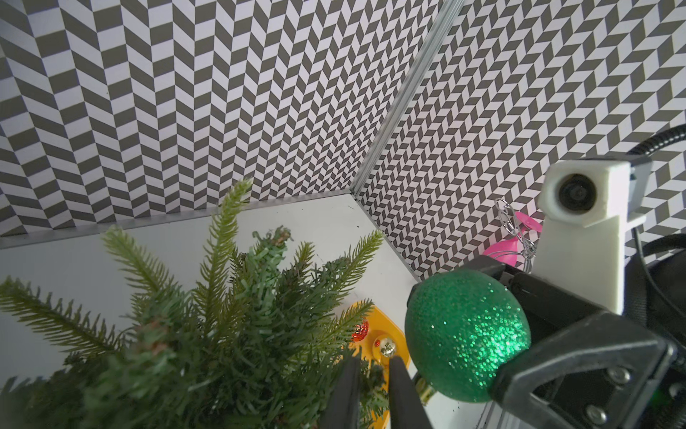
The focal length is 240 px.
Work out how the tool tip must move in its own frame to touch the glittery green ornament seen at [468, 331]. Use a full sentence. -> The hand-frame displacement from the fingertips to the glittery green ornament seen at [468, 331] is 1.8 inches to the right, 0.3 inches up and 0.3 inches forward.
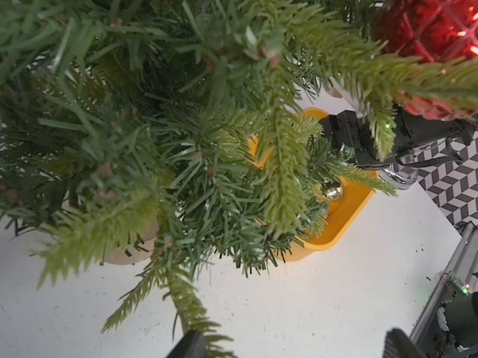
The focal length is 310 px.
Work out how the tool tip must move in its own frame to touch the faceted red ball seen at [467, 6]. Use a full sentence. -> The hand-frame displacement from the fingertips to the faceted red ball seen at [467, 6] is 2.3 inches to the right, 3.3 inches up and 1.7 inches forward.
